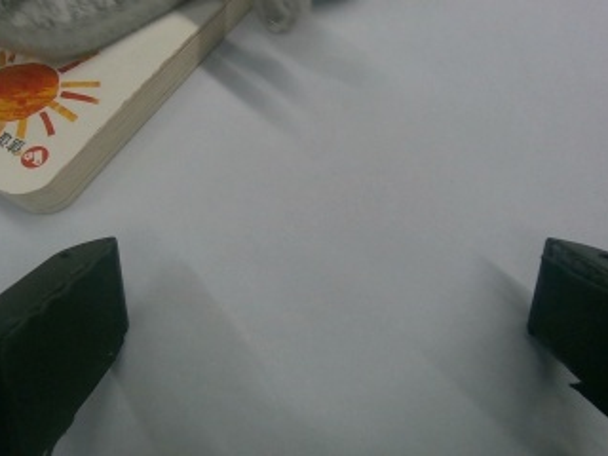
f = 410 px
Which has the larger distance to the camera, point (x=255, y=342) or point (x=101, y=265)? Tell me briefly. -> I'd go with point (x=255, y=342).
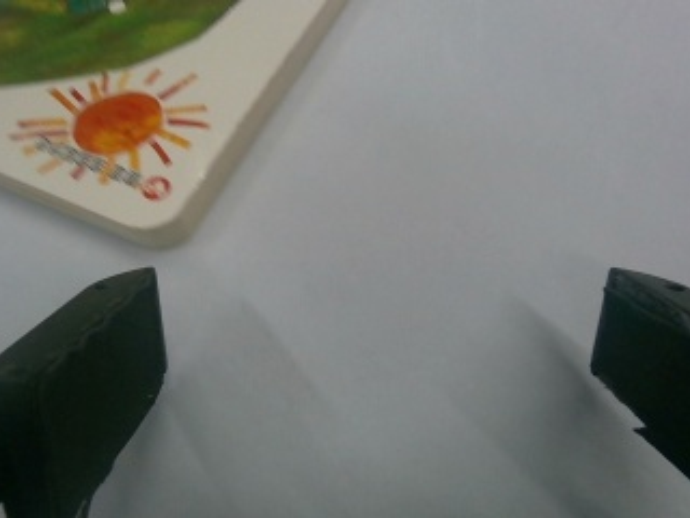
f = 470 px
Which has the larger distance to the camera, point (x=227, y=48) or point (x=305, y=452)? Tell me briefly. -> I'd go with point (x=227, y=48).
